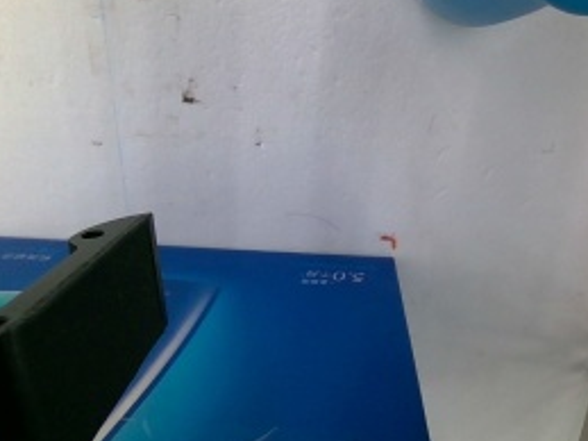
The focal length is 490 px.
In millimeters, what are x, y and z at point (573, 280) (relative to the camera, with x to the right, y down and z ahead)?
(171, 37, 283)

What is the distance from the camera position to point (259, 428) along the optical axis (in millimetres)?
164

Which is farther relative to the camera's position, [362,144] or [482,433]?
[482,433]

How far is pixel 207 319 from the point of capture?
0.740ft

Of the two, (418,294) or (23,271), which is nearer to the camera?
(23,271)

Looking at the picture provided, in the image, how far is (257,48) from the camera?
25.6 cm

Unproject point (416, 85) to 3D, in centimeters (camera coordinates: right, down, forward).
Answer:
(6.5, -7.1, 25.4)

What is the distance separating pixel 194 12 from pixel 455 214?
0.18 m

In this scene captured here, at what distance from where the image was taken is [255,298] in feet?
0.80

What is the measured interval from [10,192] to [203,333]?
0.16 metres

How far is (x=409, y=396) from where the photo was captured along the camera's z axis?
17.7 centimetres

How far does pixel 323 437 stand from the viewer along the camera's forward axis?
0.522 feet

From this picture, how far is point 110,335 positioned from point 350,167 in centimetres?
20.6

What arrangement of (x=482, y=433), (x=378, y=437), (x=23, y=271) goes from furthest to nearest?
(x=482, y=433), (x=23, y=271), (x=378, y=437)

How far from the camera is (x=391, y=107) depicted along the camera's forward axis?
25.9cm

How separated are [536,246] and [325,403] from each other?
0.577 ft

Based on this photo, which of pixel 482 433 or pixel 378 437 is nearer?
pixel 378 437

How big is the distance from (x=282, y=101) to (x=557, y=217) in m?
0.17

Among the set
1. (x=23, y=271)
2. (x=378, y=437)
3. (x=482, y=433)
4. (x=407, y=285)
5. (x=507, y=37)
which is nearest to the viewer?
(x=378, y=437)

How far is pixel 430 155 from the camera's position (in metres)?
0.27

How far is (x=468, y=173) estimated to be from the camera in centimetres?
26.8

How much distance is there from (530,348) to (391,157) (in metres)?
0.16

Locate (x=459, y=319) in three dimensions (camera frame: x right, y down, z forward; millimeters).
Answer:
(104, 62, 299)
